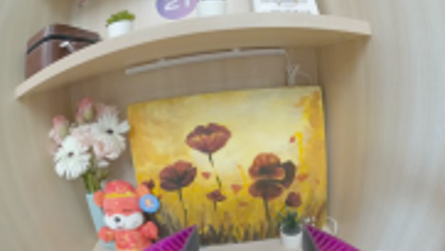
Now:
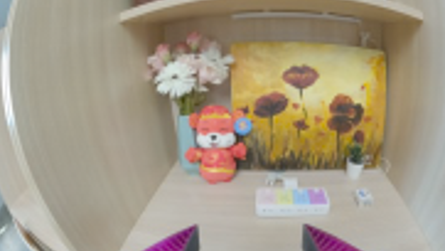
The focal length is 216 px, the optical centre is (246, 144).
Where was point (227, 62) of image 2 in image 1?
[122, 131]
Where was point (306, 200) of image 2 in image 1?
out of view
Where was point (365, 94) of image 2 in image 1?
[296, 147]
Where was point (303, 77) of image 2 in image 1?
[211, 139]
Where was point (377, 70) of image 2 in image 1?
[311, 112]
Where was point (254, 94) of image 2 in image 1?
[157, 165]
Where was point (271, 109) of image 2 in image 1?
[178, 181]
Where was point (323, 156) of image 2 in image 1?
[250, 227]
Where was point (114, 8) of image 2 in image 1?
[10, 83]
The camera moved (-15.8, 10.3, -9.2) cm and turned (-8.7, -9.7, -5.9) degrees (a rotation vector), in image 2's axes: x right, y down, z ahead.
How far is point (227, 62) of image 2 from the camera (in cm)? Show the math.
In image 1: (122, 131)
Lens distortion: too large to triangulate
Depth by eye ~ 58.8 cm
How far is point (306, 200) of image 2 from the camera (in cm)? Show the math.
In image 1: out of view, so can't triangulate
Depth by eye ~ 50.1 cm
